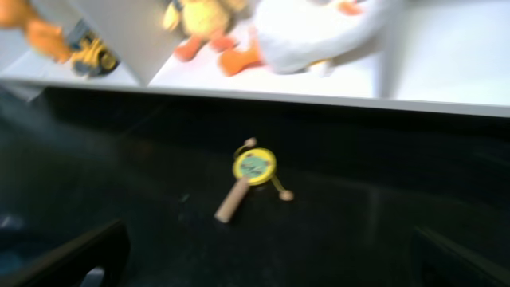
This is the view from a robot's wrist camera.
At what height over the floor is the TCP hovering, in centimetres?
The tips are 18.4 cm up.
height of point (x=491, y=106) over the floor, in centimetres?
It's 8.8 cm up.
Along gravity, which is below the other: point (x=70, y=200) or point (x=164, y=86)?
Point (x=70, y=200) is lower.
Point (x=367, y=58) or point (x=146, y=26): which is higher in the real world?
Point (x=146, y=26) is higher.
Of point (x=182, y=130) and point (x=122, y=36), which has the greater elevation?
It's point (x=122, y=36).
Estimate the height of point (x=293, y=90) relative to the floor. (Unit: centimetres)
Its height is 9.0 cm.
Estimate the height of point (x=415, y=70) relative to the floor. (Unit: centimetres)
Its height is 8.9 cm.
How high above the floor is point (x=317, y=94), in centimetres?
It's 9.0 cm up.
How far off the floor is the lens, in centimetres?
The camera is at 27.7 cm.
